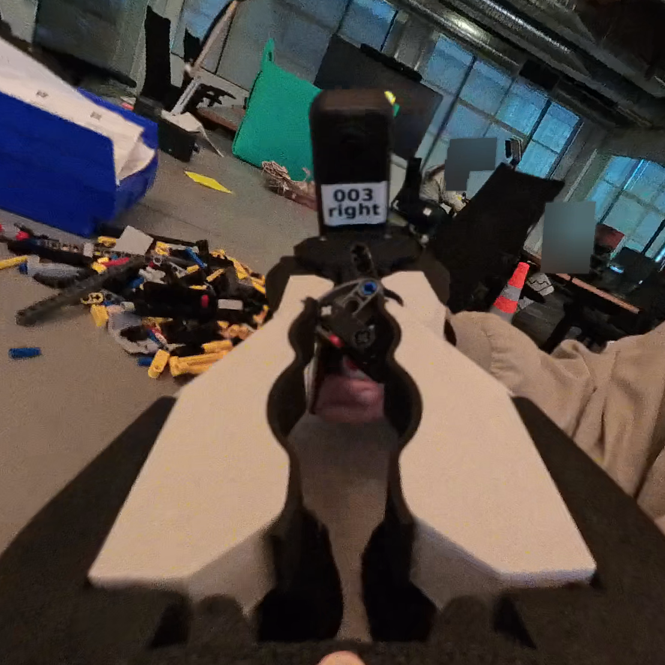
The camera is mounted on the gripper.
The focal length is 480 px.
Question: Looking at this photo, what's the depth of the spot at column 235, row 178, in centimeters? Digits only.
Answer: 108.9

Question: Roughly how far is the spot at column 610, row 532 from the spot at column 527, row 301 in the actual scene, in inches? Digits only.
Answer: 175.0

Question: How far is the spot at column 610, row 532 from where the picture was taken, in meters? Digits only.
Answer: 0.067

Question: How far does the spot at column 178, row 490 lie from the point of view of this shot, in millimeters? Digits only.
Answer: 75

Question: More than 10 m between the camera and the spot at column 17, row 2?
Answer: no

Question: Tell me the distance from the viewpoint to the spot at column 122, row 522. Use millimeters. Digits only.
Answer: 71

